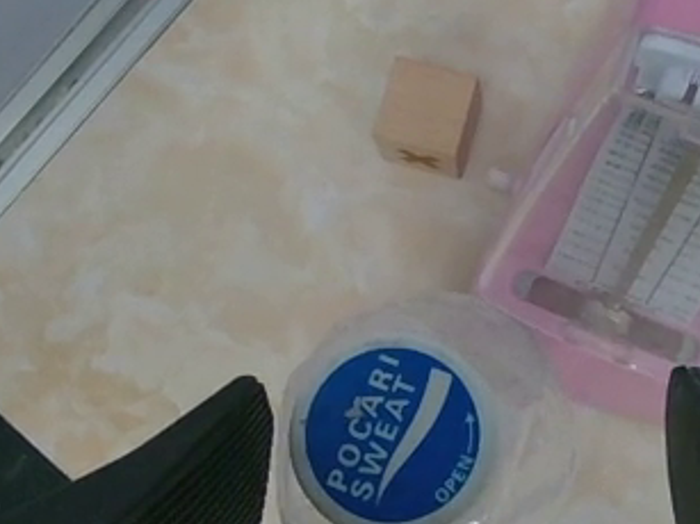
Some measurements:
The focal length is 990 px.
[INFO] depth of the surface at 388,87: 33.8 cm
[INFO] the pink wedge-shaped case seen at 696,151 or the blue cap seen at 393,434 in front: The blue cap
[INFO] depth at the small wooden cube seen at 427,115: 33.4 cm
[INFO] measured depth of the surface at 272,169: 37.3 cm
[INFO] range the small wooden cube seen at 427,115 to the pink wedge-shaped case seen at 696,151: 17.4 cm
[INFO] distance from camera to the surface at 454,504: 13.4 cm
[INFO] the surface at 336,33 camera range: 37.9 cm
